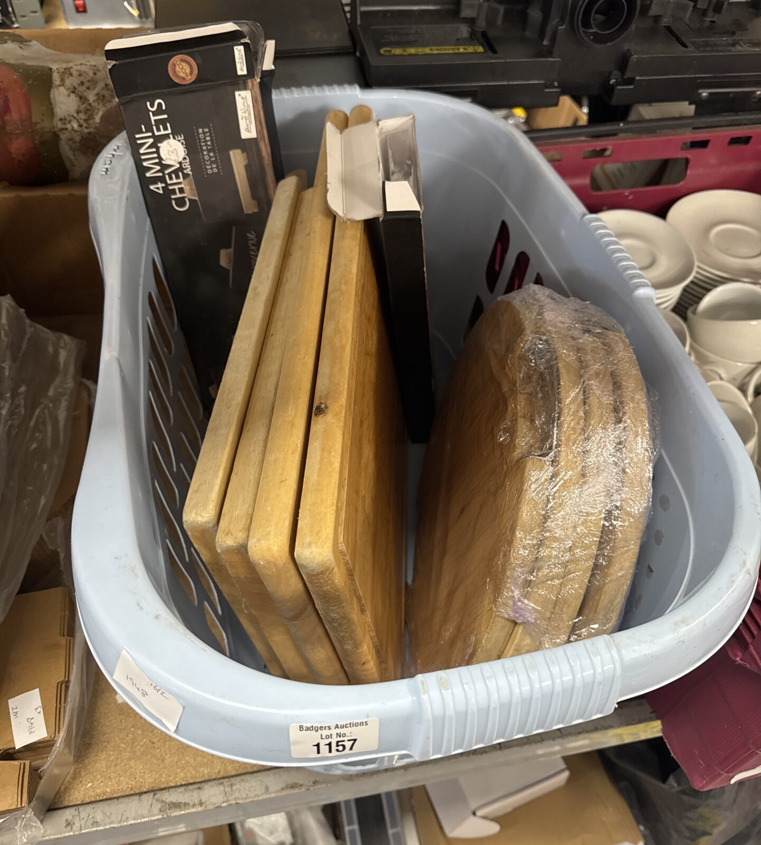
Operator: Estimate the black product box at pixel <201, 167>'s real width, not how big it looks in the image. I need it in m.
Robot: Approx. 0.096 meters.
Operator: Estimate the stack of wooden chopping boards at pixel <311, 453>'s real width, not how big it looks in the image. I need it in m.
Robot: Approx. 0.118 meters.
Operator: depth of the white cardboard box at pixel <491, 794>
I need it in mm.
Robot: Approx. 787 millimeters.
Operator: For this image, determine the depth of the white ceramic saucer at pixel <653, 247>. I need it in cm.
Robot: Approx. 79.3 centimeters.
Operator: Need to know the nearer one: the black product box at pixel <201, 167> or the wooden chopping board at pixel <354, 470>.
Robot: The wooden chopping board.
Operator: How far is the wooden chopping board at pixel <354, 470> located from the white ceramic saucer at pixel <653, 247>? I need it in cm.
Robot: Approx. 43.0 centimeters.
